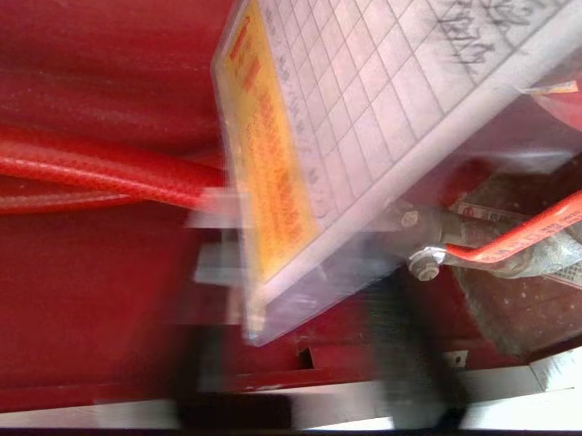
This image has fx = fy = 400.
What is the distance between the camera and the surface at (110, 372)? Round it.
8 in.
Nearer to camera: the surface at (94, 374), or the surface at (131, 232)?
The surface at (94, 374).
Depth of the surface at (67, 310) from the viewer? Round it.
8 in.
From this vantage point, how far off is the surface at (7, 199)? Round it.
8 in.
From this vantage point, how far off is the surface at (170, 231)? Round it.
11 in.
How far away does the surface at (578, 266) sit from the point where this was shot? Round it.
12 in.
